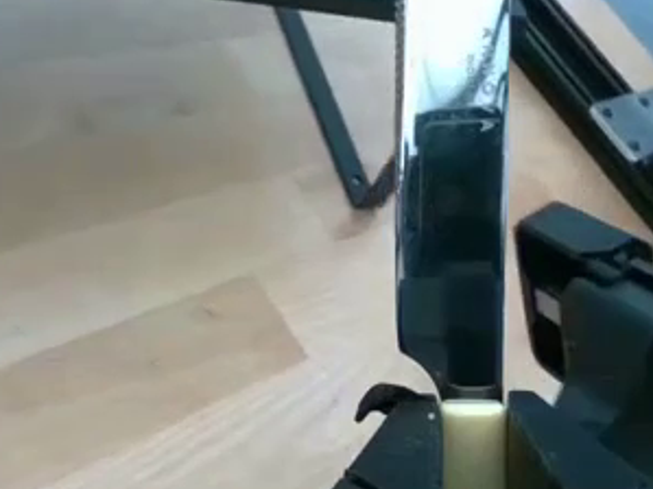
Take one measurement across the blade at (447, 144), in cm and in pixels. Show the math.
Actual span ≈ 1.4 cm
Edge pixels: (398, 144), (505, 146)
Span in pixels = √((505 − 398)² + (146 − 144)²) = 107 px
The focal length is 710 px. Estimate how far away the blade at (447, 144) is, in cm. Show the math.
Distance = focal length × actual span / span in pixels = 710 × 1.4 / 107 = 9.3 cm
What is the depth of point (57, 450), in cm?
25.2
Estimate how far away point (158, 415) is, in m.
0.274
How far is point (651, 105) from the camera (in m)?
0.538
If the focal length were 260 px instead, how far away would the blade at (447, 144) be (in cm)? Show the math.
Distance = focal length × actual span / span in pixels = 260 × 1.4 / 107 = 3.4 cm
